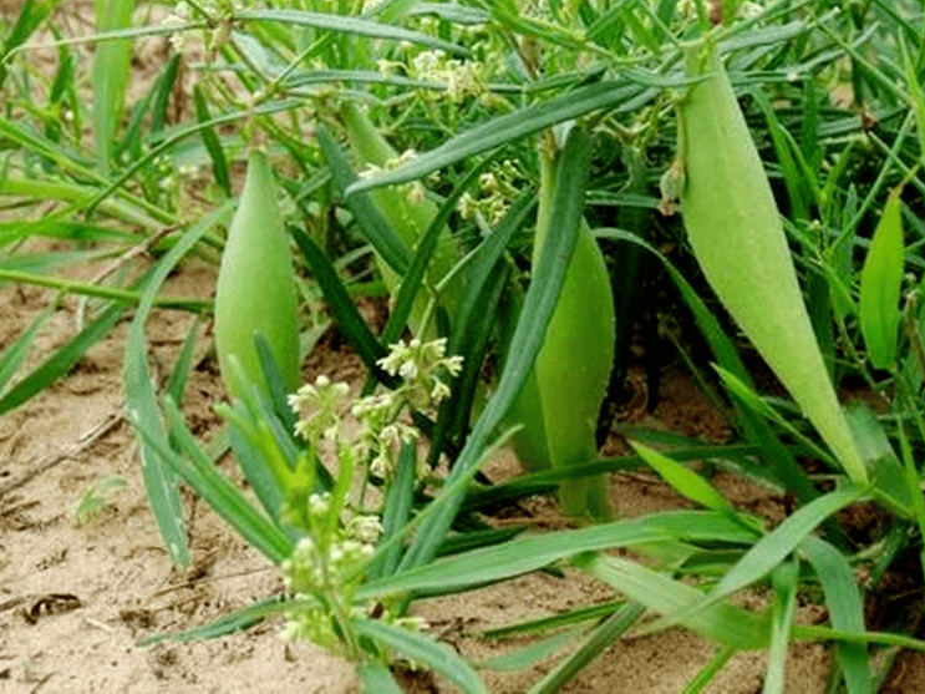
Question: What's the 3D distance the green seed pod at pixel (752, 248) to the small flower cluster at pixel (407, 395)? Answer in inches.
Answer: 2.2 in.

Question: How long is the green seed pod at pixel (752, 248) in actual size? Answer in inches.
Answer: 2.4 in.

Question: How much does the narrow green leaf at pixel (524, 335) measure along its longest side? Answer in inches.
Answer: 2.4 in.

